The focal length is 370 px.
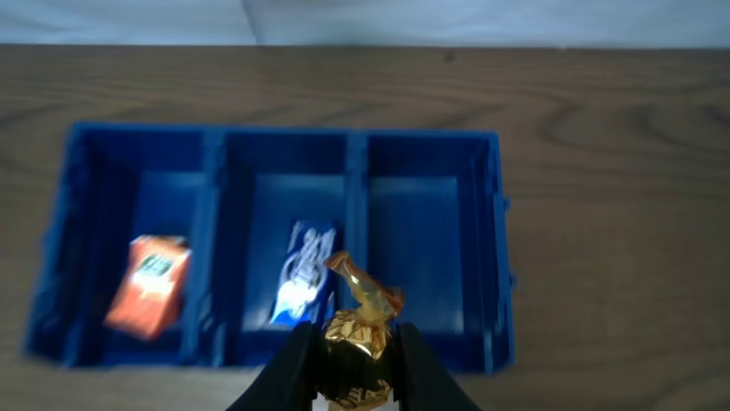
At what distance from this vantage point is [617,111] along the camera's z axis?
1.200 ft

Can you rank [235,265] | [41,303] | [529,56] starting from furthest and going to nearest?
[529,56] → [235,265] → [41,303]

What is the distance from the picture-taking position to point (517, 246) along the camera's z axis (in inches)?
12.90

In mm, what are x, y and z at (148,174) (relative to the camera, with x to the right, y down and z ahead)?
(-183, -30, 317)

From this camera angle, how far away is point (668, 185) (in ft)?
1.141

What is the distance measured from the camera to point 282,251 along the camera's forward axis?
1.029 ft

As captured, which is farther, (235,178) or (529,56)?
(529,56)

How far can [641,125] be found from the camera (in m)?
0.363

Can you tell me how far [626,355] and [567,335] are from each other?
0.166ft

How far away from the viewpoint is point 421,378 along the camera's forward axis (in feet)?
0.220

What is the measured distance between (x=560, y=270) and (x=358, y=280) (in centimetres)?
29.3

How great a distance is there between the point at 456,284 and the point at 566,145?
0.575 feet

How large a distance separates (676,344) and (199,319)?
37.5 cm

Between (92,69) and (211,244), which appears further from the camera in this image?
(92,69)

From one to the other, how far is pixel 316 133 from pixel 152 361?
0.199 meters

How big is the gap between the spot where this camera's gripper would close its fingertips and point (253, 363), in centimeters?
19.9

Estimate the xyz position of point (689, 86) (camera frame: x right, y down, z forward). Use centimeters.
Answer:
(33.1, -12.5, 37.6)

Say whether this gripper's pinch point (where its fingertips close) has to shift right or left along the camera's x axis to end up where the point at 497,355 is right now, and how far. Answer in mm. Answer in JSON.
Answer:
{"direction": "right", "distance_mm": 87}

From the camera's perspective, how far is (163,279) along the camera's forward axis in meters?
0.259

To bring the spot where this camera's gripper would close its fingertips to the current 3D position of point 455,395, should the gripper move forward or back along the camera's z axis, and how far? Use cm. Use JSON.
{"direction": "back", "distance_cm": 3.8}

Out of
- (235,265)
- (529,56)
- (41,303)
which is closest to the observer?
(41,303)

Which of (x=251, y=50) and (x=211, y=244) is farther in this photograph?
(x=251, y=50)

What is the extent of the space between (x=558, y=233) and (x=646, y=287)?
0.086m

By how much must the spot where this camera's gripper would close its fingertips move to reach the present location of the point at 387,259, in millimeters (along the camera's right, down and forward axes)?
(20, 12, 215)

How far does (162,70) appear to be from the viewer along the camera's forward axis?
36.0cm

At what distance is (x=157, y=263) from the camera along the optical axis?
26.2 centimetres

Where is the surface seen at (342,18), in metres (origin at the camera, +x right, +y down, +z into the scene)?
(-0.018, -0.171, 0.334)
